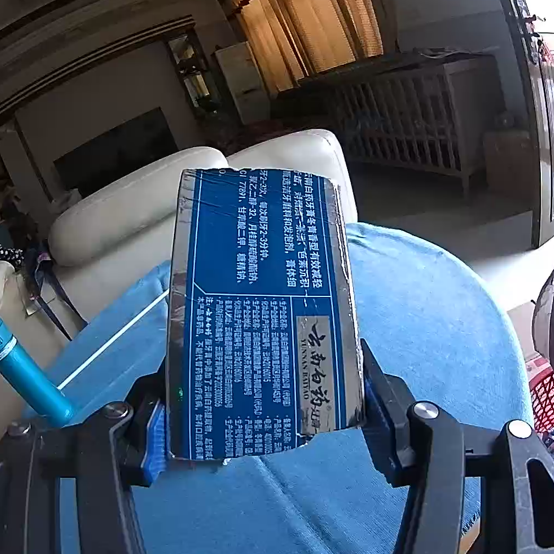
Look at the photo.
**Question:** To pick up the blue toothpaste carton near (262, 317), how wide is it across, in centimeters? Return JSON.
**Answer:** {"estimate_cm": 5.1}

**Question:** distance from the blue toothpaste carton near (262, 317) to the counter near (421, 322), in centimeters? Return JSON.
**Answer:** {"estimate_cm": 39.5}

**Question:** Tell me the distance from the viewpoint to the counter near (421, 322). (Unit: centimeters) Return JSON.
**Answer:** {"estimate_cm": 41.5}

